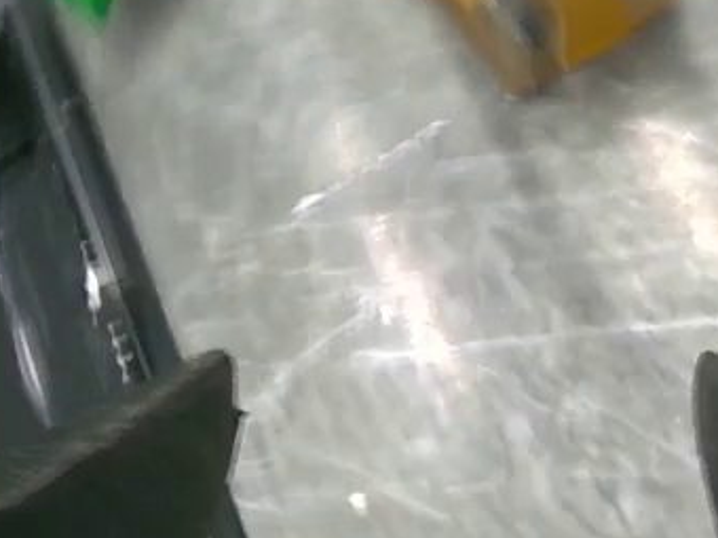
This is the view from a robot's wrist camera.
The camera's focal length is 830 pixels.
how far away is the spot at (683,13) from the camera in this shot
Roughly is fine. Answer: 0.44 metres
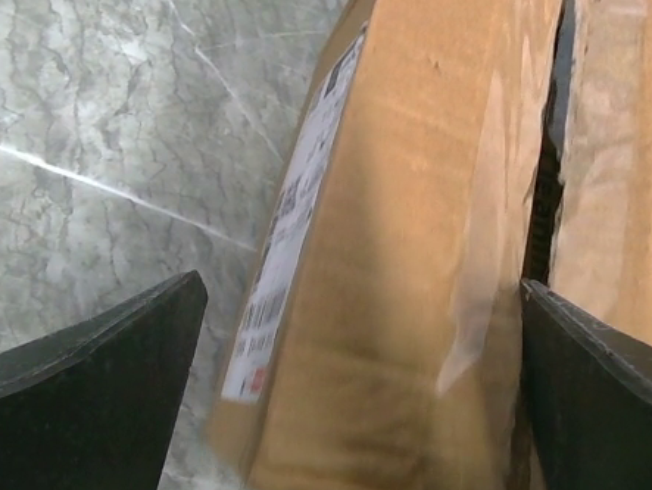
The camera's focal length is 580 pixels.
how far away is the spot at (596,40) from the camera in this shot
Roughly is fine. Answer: 0.16 metres
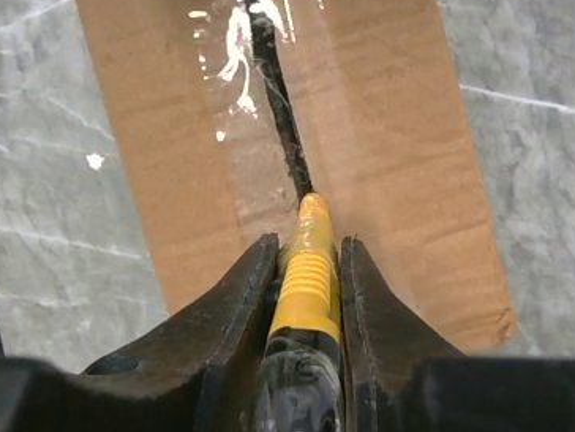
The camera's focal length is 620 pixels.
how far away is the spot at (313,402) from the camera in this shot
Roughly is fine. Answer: 0.09 metres
